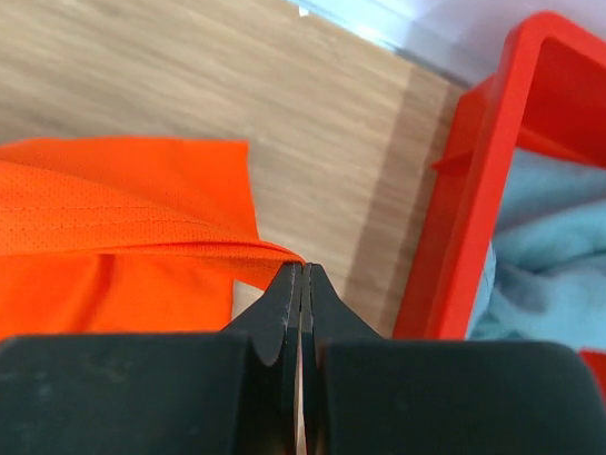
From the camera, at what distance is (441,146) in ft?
0.92

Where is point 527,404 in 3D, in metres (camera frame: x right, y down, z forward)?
(0.017, 0.013, 0.032)

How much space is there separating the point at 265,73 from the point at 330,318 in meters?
0.19

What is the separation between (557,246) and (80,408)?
0.848 feet

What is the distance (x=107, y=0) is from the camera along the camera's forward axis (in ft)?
0.76

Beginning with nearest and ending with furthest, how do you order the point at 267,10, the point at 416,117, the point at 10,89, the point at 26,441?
the point at 26,441 → the point at 10,89 → the point at 267,10 → the point at 416,117

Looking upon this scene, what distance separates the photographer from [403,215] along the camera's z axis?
0.886 ft

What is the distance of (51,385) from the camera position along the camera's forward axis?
0.03 metres

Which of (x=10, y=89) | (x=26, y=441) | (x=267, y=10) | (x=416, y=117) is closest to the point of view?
(x=26, y=441)

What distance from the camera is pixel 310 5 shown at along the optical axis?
0.26 meters

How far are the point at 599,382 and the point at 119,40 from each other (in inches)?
14.72

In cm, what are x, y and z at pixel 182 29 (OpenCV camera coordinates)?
(-6.7, -11.0, 24.0)

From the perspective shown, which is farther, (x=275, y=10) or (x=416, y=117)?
(x=416, y=117)

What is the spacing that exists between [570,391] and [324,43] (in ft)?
0.86

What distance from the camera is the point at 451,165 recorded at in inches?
9.67

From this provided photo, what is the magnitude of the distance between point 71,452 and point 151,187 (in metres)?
0.20

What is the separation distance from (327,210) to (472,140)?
0.09m

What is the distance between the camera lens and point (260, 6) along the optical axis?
253 mm

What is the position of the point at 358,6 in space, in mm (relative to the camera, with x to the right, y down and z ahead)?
(35, -139, 270)

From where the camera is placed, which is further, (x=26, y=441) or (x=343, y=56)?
(x=343, y=56)

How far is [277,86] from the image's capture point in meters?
0.25

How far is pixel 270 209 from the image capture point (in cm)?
24.8

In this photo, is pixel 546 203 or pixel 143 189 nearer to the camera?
pixel 143 189
